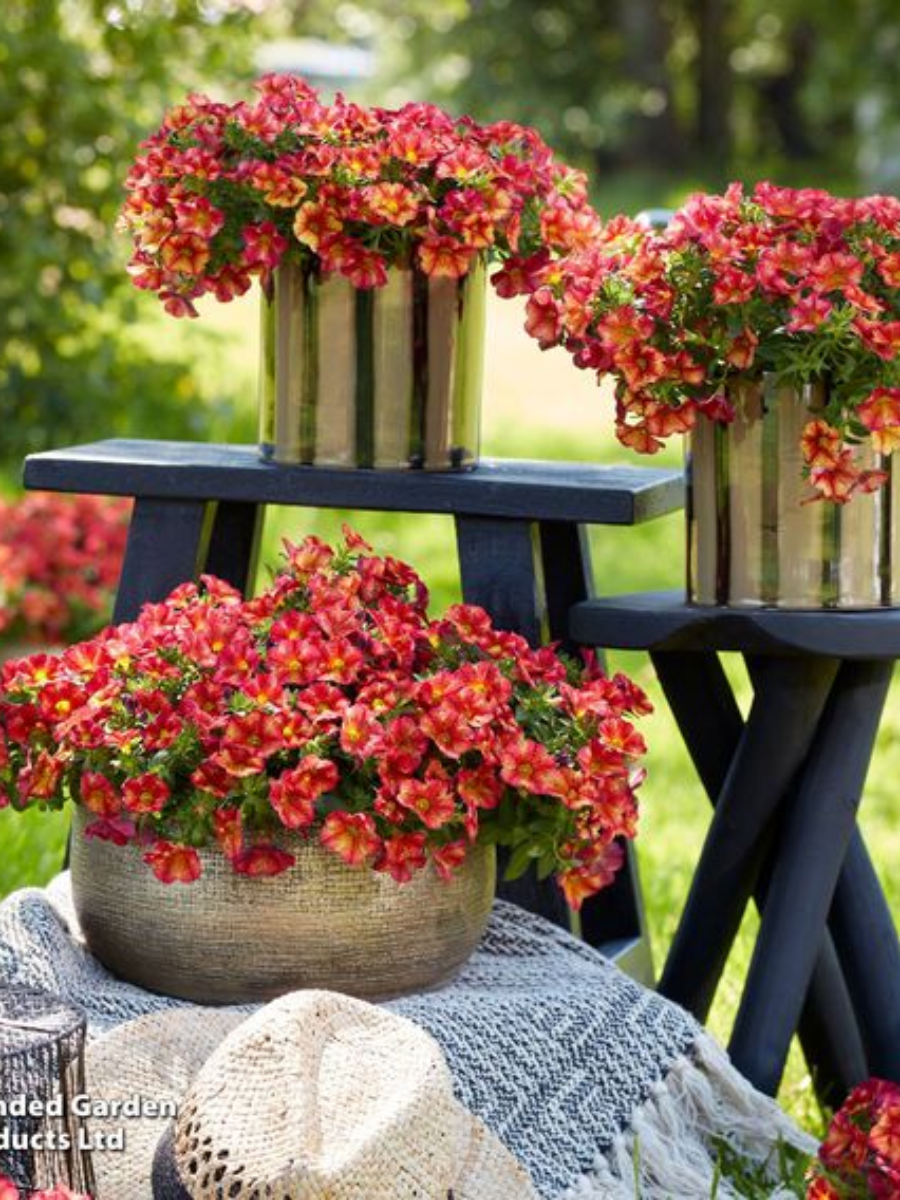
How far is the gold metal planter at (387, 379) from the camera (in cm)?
433.3
